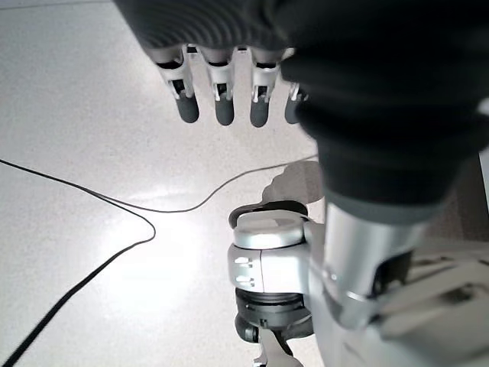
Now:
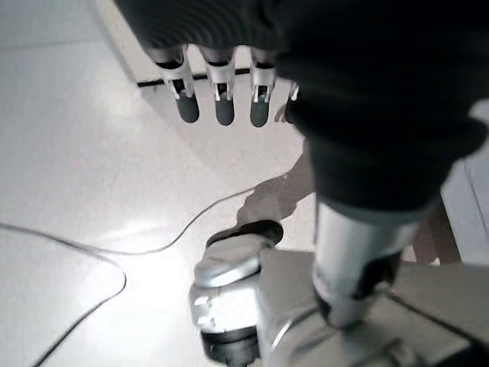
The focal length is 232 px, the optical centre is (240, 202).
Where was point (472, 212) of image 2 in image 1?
out of view
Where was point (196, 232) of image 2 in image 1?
[220, 203]
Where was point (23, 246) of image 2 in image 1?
[59, 196]
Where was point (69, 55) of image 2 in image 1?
[116, 14]
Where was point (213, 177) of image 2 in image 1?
[242, 151]
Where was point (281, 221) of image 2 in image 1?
[308, 205]
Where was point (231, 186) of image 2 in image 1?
[259, 162]
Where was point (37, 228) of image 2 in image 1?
[73, 180]
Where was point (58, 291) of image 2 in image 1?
[88, 241]
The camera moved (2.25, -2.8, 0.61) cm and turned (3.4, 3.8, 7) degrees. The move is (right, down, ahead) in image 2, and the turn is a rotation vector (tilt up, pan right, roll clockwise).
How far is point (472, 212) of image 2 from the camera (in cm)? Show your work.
Same point in image 1: out of view, so can't triangulate
Depth by eye ≈ 48.1 cm
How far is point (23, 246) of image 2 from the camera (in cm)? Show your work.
Same point in image 1: (59, 196)
Lens distortion: small
Corrected for the turn = (59, 196) rotated by (-3.4, -3.8, -7) degrees = (34, 234)
Parallax in y = 234 - 246 = -12 px
Pixels from centre = 234 - 202 = 32 px
Depth = (focal length * move down - pixels from centre * move ahead) / parallax = (232 * (-2.8) - 32 * 0.61) / (-12) = (-649.6 - 19.52) / (-12) = -669.12 / (-12) = 55.8 cm
